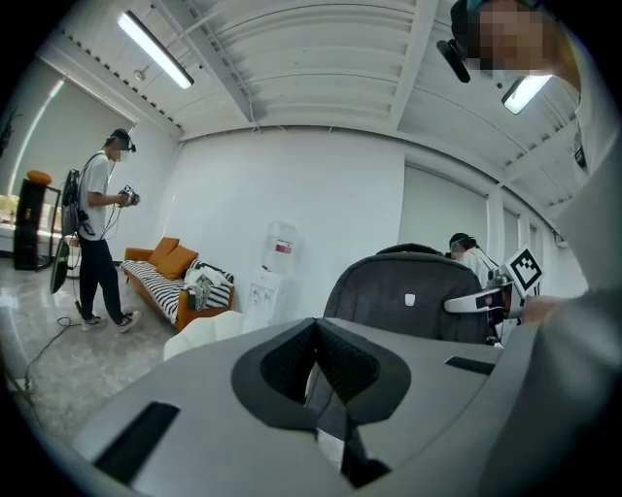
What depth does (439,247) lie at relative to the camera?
1.44 metres

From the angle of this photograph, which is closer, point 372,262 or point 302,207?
point 372,262

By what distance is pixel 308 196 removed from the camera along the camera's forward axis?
1.53 meters

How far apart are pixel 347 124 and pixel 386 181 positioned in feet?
2.74

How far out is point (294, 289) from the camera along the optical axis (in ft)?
4.78

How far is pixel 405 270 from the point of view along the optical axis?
25.6cm

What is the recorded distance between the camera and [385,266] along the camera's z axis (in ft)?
0.90

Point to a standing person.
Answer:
[98,234]

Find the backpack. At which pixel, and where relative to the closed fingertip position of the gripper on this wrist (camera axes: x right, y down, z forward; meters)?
(408,292), offset (0.177, 0.032, 0.136)

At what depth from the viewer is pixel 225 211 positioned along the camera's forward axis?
166.6cm

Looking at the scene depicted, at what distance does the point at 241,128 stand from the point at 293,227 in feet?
6.65

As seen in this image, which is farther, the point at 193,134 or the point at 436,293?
the point at 193,134

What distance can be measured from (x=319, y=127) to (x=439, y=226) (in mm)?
1999

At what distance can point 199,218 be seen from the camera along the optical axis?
5.654 ft

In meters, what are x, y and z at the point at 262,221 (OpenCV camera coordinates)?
(-0.550, -0.297, 1.576)

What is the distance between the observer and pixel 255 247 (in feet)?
5.12

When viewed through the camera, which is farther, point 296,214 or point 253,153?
point 253,153

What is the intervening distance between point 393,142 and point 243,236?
2175mm

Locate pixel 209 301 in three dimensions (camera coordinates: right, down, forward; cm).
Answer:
(-93.0, 48.3, 112.7)
